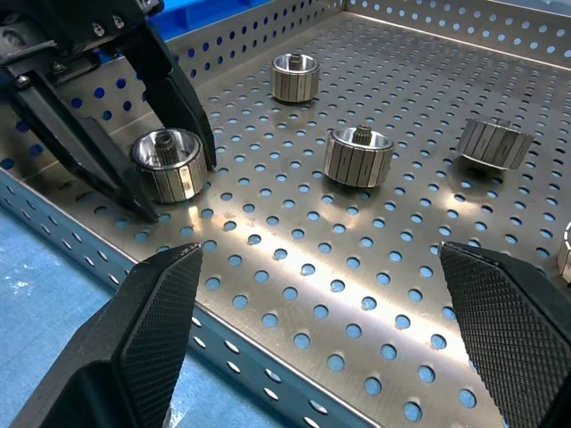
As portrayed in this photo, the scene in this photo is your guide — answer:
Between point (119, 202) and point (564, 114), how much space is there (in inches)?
13.23

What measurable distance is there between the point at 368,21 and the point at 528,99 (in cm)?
19.7

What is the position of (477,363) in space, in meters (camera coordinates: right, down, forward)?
(0.047, 0.036, 0.083)

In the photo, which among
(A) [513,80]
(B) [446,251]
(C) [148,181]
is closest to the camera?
(B) [446,251]

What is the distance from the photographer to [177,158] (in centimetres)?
19.0

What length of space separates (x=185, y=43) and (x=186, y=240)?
0.154 m

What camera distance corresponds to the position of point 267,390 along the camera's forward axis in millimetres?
119

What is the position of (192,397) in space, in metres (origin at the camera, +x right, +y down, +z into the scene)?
(-0.033, 0.069, 0.130)

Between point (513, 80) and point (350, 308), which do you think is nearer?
point (350, 308)

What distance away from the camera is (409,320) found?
14.8cm

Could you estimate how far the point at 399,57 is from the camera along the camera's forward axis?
13.41 inches

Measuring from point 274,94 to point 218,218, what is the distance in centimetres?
13.0

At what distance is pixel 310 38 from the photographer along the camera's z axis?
0.359 meters

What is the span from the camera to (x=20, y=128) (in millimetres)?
177

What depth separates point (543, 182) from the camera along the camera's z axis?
22.0cm

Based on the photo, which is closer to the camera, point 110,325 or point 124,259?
point 110,325

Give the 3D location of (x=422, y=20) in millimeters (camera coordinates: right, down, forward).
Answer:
(156, -214, 385)

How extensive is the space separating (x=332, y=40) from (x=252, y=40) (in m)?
0.098

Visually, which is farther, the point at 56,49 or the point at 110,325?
the point at 56,49

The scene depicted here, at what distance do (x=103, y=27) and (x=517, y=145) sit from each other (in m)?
0.224

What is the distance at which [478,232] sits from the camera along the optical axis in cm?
18.7

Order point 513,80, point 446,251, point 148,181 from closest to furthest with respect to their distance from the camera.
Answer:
1. point 446,251
2. point 148,181
3. point 513,80

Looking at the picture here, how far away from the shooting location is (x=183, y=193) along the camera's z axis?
0.184 m
